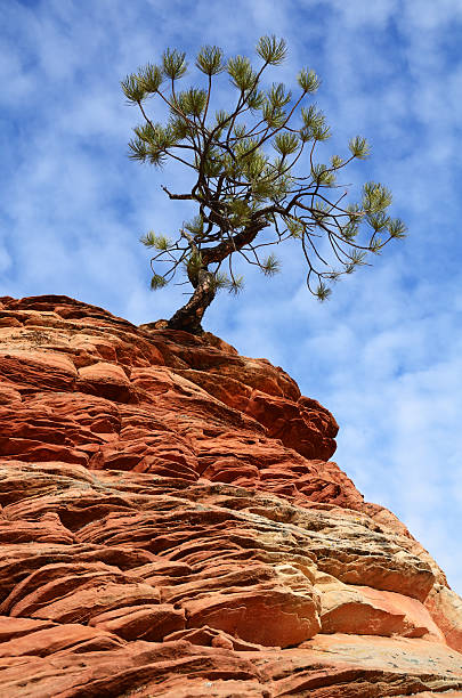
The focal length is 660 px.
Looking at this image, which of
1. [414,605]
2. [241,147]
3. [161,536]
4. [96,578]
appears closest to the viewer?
[96,578]

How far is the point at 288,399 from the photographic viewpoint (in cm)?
1522

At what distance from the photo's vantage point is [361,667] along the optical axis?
198 inches

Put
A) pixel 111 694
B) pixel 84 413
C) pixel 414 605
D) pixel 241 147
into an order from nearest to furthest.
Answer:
pixel 111 694 < pixel 414 605 < pixel 84 413 < pixel 241 147

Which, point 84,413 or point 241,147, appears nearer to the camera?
point 84,413

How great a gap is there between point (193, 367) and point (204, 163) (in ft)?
19.2

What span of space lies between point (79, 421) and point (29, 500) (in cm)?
280

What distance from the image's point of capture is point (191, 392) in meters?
12.5

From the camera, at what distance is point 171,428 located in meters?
10.6

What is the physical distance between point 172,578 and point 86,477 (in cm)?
228

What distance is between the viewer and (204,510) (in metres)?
7.16

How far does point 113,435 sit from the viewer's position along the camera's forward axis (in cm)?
973

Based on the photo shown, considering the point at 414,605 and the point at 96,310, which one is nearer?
the point at 414,605

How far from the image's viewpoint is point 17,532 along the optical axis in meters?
6.01

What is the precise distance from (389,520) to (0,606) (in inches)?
319

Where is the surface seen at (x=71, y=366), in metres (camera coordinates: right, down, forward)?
(-2.72, 0.30, 11.25)

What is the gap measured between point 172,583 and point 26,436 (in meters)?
3.71

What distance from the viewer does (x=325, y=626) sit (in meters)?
6.72

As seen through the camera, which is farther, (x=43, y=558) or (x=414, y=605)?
(x=414, y=605)

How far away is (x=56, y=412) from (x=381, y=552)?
16.0 ft

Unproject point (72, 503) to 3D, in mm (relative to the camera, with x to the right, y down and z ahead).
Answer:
(-1624, 1583, 6770)

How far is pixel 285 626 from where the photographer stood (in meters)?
5.99

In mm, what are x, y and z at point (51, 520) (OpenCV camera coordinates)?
(-1740, 1668, 6422)
